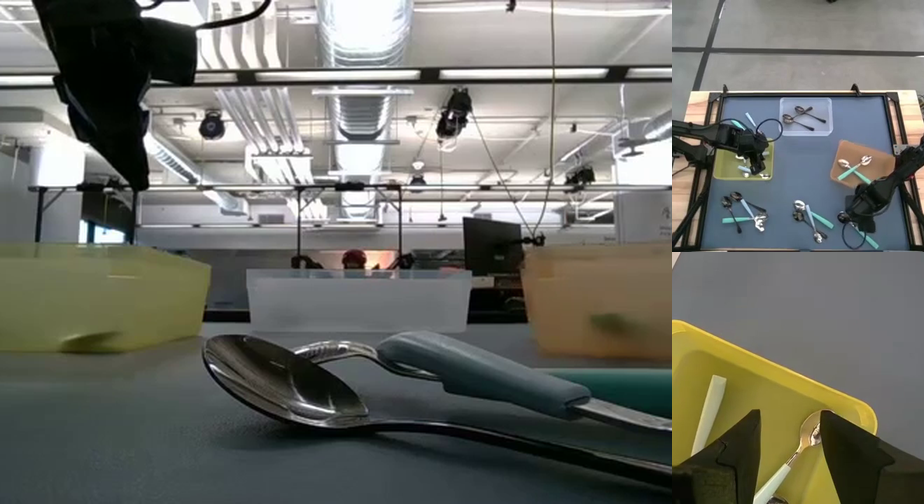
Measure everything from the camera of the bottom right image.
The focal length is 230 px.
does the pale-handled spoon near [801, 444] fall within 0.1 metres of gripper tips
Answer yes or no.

No

